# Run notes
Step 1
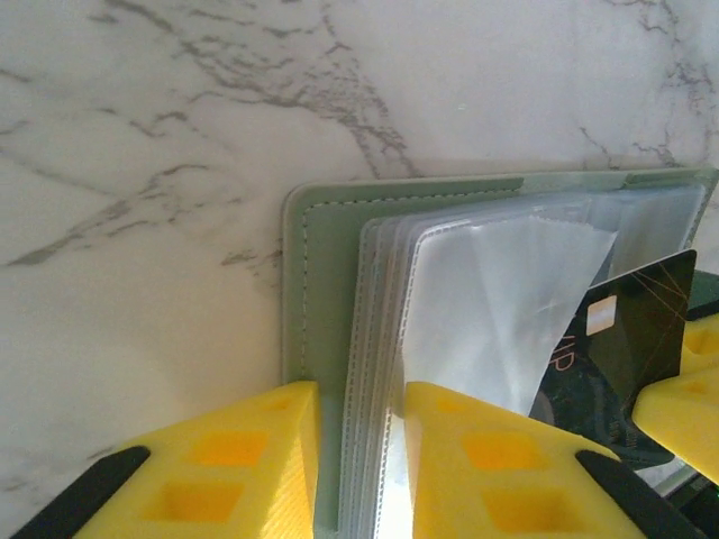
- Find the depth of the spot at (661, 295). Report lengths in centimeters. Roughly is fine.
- 12 cm
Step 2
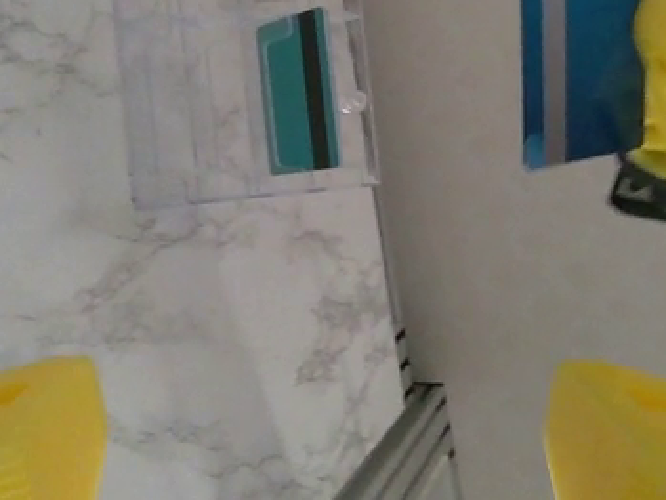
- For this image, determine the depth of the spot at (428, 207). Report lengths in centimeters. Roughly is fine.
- 76 cm
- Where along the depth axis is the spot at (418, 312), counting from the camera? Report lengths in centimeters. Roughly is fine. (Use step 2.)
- 80 cm
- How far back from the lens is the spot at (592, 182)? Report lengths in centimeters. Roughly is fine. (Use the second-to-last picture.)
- 12 cm
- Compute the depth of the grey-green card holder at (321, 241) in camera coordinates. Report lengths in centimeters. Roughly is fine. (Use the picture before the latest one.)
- 8 cm
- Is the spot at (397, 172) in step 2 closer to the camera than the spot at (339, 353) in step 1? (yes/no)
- no
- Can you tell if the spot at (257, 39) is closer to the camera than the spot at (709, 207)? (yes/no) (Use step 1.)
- yes
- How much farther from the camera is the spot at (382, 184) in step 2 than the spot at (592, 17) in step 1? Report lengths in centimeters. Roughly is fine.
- 68 cm
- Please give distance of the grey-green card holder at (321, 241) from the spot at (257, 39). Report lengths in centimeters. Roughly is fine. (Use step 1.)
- 4 cm
